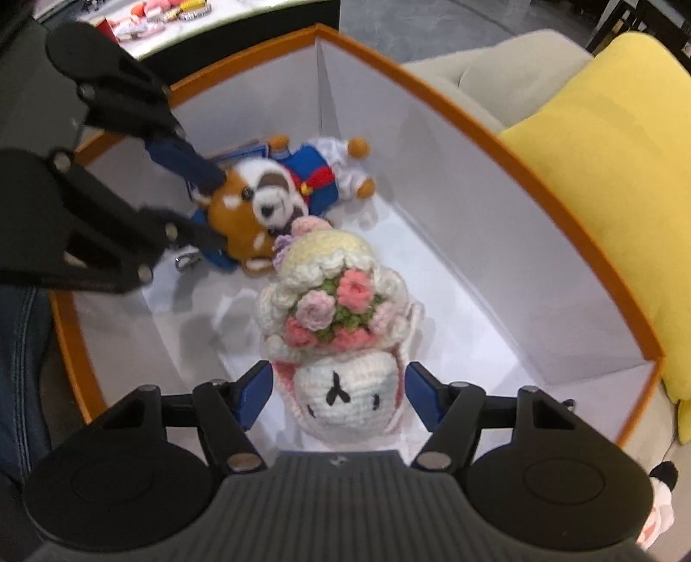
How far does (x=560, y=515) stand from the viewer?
3.2 centimetres

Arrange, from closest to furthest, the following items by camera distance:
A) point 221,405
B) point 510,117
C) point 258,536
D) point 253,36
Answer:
point 258,536, point 221,405, point 510,117, point 253,36

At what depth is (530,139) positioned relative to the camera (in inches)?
8.90

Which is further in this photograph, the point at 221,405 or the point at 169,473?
the point at 221,405

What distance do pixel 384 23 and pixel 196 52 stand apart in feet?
3.872

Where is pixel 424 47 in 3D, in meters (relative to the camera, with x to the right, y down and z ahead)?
(0.349, -1.001, 1.028)

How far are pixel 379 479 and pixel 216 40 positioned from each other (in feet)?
1.982

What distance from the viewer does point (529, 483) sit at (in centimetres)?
4.1

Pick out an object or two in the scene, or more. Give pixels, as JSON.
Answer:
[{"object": "box", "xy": [496, 143]}, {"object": "small plush", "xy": [660, 506]}, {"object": "pink flower bouquet", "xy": [340, 341]}]

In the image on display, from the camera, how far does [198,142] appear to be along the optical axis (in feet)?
0.664

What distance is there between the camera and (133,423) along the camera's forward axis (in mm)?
63

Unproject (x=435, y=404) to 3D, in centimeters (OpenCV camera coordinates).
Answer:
(2.7, 3.1, 8.5)

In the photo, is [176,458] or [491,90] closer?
[176,458]

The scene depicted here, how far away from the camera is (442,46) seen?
41.27 inches

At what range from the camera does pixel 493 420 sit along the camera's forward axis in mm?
72

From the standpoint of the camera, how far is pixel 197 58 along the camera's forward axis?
0.404m

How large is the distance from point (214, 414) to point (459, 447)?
0.052 metres

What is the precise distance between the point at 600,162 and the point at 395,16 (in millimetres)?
1570
